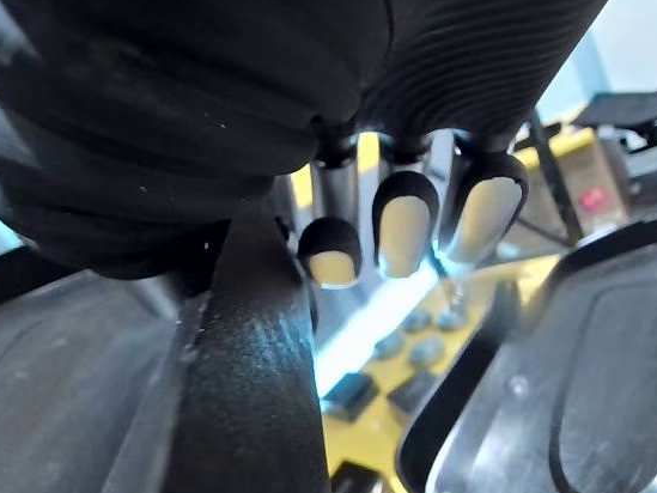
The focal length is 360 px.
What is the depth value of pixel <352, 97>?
roughly 6.9 cm

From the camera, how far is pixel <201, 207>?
roughly 7.1 cm

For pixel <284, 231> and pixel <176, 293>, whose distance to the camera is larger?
pixel <284, 231>

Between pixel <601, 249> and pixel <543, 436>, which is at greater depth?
pixel <601, 249>

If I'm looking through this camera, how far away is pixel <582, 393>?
roughly 21.5 cm

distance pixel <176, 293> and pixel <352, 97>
roughly 6.0 cm

